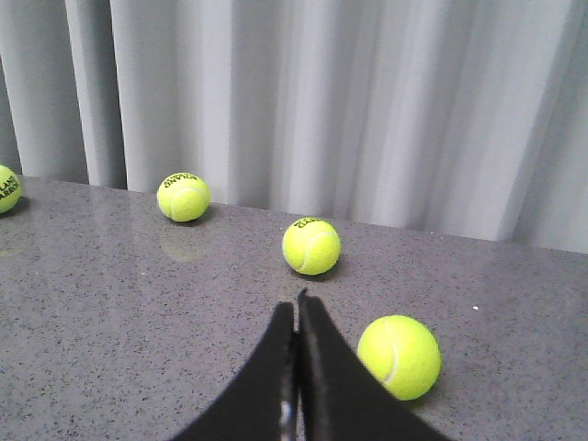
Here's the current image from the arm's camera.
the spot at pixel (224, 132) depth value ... 0.64 metres
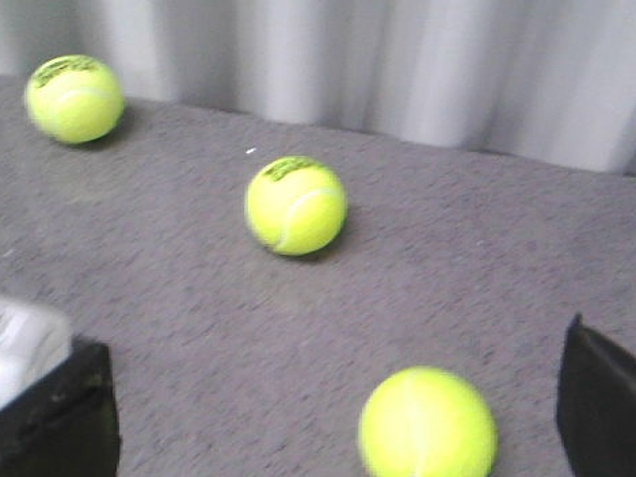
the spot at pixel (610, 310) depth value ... 0.46 metres
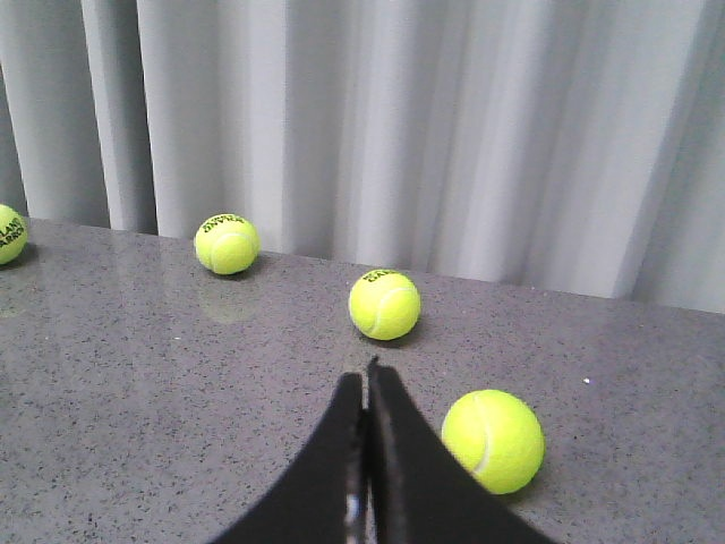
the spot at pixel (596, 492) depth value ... 0.39 metres
